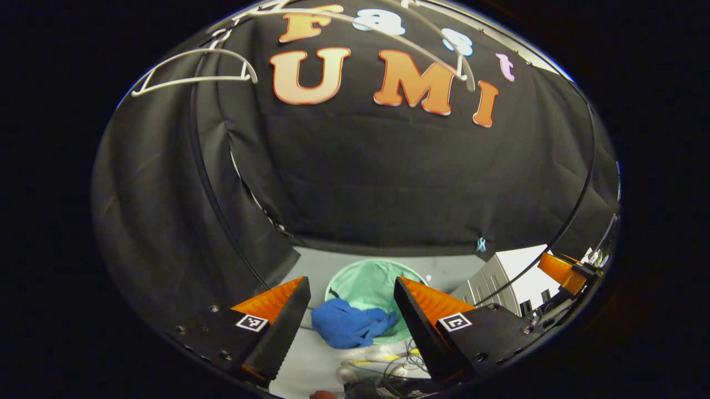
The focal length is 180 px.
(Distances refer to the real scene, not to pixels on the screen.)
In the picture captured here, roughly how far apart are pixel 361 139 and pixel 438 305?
0.697 metres

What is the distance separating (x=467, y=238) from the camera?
1.097 metres

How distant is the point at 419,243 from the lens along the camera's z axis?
1.124 m

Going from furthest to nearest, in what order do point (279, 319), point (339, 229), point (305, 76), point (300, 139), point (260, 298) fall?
point (339, 229) > point (300, 139) > point (305, 76) > point (260, 298) > point (279, 319)

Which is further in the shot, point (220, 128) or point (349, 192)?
point (349, 192)

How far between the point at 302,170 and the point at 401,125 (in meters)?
0.495

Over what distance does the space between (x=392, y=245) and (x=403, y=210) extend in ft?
1.119

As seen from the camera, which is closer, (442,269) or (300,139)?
(300,139)

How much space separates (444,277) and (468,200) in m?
0.612

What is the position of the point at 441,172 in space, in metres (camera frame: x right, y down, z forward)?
(0.416, -0.161, 0.769)

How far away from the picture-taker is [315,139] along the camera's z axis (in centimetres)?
69.2

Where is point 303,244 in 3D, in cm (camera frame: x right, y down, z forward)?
(-34.4, 32.8, 113.5)

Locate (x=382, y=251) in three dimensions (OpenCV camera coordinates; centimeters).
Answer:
(19.0, 38.6, 115.5)

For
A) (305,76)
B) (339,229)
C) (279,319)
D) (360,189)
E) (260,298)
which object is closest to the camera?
(279,319)

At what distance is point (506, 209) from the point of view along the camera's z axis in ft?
2.956

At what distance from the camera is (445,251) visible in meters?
1.152

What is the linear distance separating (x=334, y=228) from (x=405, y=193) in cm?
47.1

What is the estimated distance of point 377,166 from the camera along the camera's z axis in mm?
767

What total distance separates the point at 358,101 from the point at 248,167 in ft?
1.968

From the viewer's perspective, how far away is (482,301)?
1.478 feet

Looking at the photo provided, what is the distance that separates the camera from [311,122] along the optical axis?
2.096ft

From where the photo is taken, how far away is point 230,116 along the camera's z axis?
52.8cm
